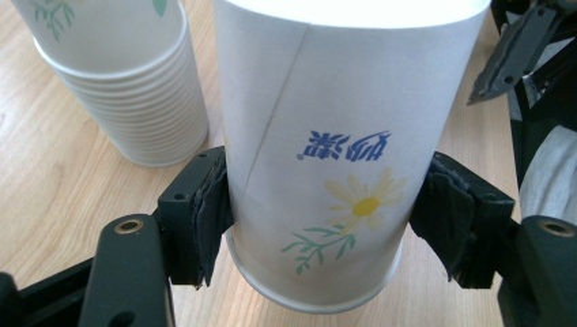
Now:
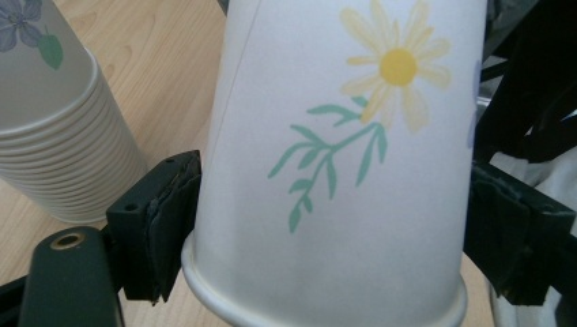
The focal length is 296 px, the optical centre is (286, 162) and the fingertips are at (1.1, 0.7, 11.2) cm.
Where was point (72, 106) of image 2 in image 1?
[163, 59]
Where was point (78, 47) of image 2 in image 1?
[176, 3]
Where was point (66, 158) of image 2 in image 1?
[153, 106]
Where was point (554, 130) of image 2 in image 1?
out of view
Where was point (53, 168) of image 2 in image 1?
[141, 113]
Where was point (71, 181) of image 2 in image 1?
[152, 127]
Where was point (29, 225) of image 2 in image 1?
[107, 164]
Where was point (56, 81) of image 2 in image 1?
[159, 28]
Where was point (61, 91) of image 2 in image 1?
[161, 42]
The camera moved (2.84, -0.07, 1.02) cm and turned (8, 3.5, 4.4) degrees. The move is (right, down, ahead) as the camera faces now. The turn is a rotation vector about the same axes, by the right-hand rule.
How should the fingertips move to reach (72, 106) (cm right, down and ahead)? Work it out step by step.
In image 1: (163, 59)
Lens distortion: small
Without the rotation = (163, 59) rotated by (-8, -3.5, -4.4) degrees = (140, 111)
Disparity in x = 140 − 72 = 68 px
Pixels from centre = 140 − 286 = -146 px
Depth = (focal length × move right − pixels from centre × move ahead) / disparity = (296 × 2.84 − (-146) × 1.02) / 68 = (840.64 − (-148.92)) / 68 = 989.56 / 68 = 14.6 cm
Right of the camera = (x − centre x) × depth / focal length = (72 − 286) × 14.6 / 296 = -10.6 cm
Down from the camera = (y − centre y) × depth / focal length = (106 − 162) × 14.6 / 296 = -2.8 cm
From the fingertips = (right, down, depth) − fingertips = (-10.6, -2.8, 14.6) − (1.1, 0.7, 11.2) = (-11.7, -3.5, 3.4) cm
Between the fingers? no
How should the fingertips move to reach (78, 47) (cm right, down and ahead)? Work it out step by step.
In image 1: (176, 3)
Lens distortion: small
Without the rotation = (176, 3) rotated by (-8, -3.5, -4.4) degrees = (152, 59)
Disparity in x = 152 − 78 = 74 px
Pixels from centre = 152 − 286 = -134 px
Depth = (focal length × move right − pixels from centre × move ahead) / disparity = (296 × 2.84 − (-134) × 1.02) / 74 = (840.64 − (-136.68)) / 74 = 977.32 / 74 = 13.2 cm
Right of the camera = (x − centre x) × depth / focal length = (78 − 286) × 13.2 / 296 = -9.3 cm
Down from the camera = (y − centre y) × depth / focal length = (47 − 162) × 13.2 / 296 = -5.1 cm
From the fingertips = (right, down, depth) − fingertips = (-9.3, -5.1, 13.2) − (1.1, 0.7, 11.2) = (-10.4, -5.8, 2.0) cm
Between the fingers? no
